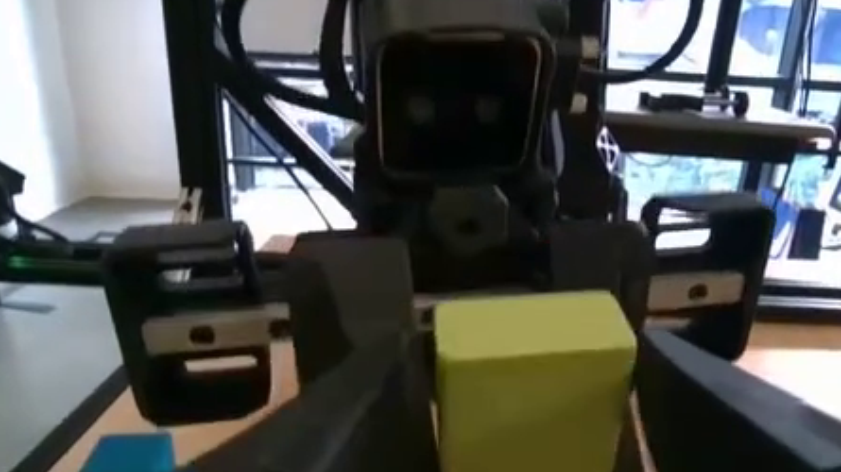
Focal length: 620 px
**If I widen the canvas only on the side where the blue block seen at (x=133, y=455) lies relative to the gripper, do I extend the right or left edge?**
left

**Suppose the green block seen at (x=537, y=350) leans over sideways onto the blue block seen at (x=133, y=455). Which side of the green block seen at (x=537, y=350) should be propped, right or left, camera's view?**
left

